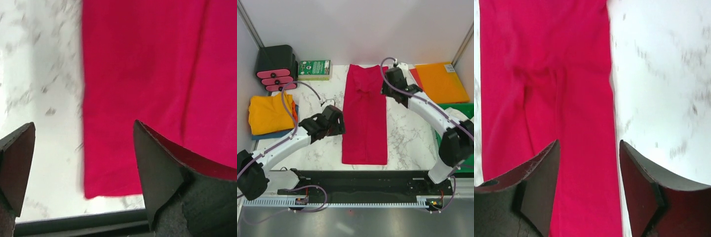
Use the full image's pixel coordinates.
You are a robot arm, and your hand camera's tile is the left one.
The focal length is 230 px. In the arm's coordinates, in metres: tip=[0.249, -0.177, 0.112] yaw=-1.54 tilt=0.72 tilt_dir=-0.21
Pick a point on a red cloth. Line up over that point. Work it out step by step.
Red cloth: at (168, 64)
Where the gripper would land: (65, 100)
Error right in the picture ≈ 0.116 m
Error up in the picture ≈ 0.037 m
Picture right, in the arm's axes = (cos(yaw), sin(yaw)) = (cos(-1.54), sin(-1.54)) = (0.031, -1.000)
Picture up, in the arm's axes = (-sin(yaw), cos(yaw)) = (1.000, 0.031)
Move = error right × picture right + error up × picture up = 0.116 × (0.031, -1.000) + 0.037 × (1.000, 0.031) = (0.041, -0.115) m
Goal = tip + move = (0.249, -0.177) + (0.041, -0.115) = (0.290, -0.292) m
Distance to move = √(0.041² + (-0.115)²) = 0.122 m
Lined up before the move (within 0.02 m)? 0.122 ≥ 0.02, so no
